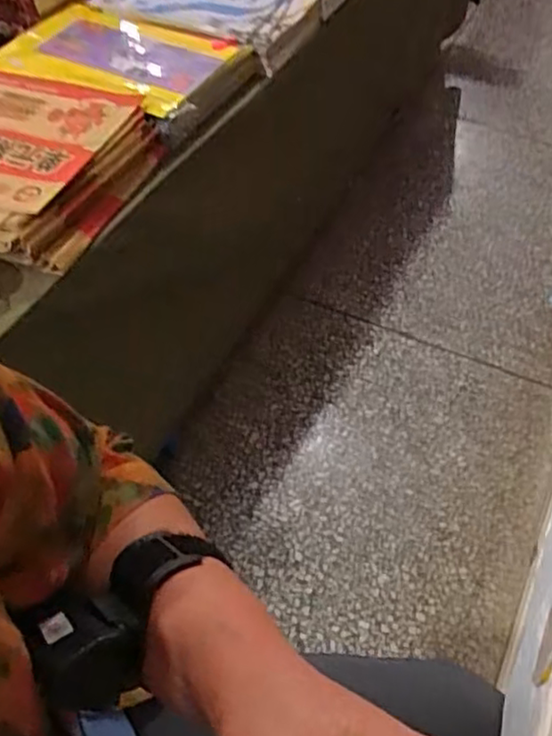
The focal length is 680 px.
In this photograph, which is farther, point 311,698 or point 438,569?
point 438,569

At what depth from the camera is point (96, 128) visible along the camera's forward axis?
87.7cm

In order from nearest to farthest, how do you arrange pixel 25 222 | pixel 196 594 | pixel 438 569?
pixel 196 594 → pixel 25 222 → pixel 438 569

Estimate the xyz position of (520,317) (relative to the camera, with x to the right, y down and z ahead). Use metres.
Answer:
(0.523, -0.107, 1.440)

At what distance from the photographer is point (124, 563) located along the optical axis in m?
0.332

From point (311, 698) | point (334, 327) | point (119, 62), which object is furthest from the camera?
point (334, 327)

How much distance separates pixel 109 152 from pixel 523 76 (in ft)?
5.074

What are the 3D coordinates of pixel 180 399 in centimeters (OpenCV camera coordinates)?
(-19.3, 6.6, 140.1)

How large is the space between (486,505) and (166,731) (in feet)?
2.778

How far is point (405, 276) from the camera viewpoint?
151.7 cm

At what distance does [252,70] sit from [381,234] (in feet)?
2.105

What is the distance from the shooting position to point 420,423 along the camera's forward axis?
129.7 cm

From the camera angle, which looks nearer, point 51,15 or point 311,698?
point 311,698

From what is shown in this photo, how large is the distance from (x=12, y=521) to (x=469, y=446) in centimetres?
108.4

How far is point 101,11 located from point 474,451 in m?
0.952

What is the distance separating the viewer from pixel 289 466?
4.067 feet

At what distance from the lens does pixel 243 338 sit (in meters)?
1.469

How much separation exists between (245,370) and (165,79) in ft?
1.894

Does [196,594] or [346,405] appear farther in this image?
[346,405]

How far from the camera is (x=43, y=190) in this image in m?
0.803

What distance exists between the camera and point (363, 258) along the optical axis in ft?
5.185

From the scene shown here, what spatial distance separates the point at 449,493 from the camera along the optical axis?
3.951ft

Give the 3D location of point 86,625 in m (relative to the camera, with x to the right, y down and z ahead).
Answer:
(-0.085, 0.116, 0.304)
